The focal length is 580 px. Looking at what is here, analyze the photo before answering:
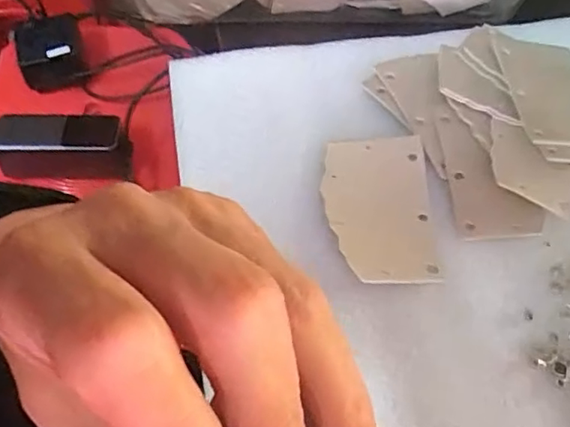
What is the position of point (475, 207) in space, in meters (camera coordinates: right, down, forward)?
(0.100, -0.003, 0.306)

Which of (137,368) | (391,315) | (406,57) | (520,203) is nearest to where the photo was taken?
(137,368)

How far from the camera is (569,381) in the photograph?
10.24 inches

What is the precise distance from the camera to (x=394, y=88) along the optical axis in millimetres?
344

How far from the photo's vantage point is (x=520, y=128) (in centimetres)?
32.1

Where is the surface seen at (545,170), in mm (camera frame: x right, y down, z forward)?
(138, -23, 309)

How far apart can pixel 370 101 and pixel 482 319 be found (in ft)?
0.46

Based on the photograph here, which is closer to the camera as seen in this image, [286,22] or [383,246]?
[383,246]

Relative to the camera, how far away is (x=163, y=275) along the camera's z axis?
0.406 feet

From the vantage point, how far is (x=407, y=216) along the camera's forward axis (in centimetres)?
29.9

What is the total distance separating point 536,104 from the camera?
0.32 meters

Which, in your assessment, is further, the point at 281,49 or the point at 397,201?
the point at 281,49

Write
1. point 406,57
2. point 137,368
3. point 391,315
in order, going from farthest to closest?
point 406,57 > point 391,315 > point 137,368

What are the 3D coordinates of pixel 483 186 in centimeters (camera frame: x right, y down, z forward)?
(10.4, -1.4, 30.7)

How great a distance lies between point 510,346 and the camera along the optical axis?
0.27m

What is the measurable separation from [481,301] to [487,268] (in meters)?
0.02

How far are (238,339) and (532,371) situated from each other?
0.20m

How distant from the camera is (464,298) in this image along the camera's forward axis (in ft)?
0.92

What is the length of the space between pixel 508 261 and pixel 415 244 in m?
0.05

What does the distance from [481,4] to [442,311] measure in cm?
23.3

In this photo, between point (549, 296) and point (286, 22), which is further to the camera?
point (286, 22)

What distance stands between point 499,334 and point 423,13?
22.6cm

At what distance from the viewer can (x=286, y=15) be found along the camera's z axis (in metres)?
0.39
